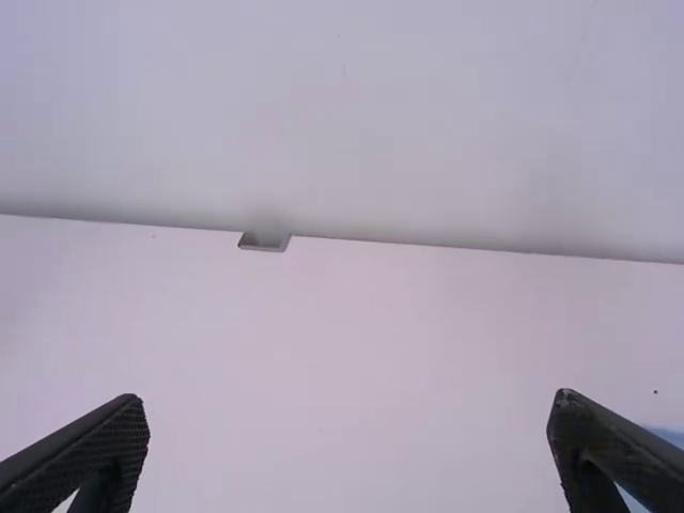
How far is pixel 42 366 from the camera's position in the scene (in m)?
0.428

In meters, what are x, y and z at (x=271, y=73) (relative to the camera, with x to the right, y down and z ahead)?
(-0.071, -0.187, 0.413)

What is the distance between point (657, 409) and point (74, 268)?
0.642 m

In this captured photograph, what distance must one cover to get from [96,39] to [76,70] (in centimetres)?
5.3

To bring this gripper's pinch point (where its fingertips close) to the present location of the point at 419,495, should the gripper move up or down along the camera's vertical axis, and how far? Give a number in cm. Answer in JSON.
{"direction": "down", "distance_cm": 14.4}

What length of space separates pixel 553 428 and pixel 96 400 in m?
0.424

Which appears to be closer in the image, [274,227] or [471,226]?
[471,226]

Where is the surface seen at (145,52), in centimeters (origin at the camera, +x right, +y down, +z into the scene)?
(-20.1, -21.3, 42.3)

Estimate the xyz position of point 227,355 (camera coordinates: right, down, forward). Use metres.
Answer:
(-0.117, 0.094, 0.421)

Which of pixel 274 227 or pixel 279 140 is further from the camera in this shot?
pixel 274 227

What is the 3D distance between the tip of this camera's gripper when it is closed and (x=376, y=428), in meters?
0.286

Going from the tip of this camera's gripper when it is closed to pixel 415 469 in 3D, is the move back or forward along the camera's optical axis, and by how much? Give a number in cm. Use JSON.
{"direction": "forward", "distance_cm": 23.7}

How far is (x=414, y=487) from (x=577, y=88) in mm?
366

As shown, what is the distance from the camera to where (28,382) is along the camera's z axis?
1.364 feet

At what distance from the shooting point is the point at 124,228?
578 millimetres

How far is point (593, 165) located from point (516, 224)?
101mm

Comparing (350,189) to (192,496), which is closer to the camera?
(192,496)

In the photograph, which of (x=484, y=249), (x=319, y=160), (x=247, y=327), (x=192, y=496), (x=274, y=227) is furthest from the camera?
(x=274, y=227)

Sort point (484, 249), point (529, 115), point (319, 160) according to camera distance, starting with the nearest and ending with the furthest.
1. point (529, 115)
2. point (319, 160)
3. point (484, 249)

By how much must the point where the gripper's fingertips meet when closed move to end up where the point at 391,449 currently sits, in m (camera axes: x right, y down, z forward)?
(0.039, 0.120, 0.250)

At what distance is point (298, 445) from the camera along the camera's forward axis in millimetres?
353

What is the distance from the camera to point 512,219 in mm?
482

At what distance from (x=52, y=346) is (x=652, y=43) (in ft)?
2.064

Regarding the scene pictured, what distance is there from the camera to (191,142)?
493 mm

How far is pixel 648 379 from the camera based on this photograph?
368 mm

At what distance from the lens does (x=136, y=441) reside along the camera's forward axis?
0.300 ft

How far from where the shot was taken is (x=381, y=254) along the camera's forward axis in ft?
1.654
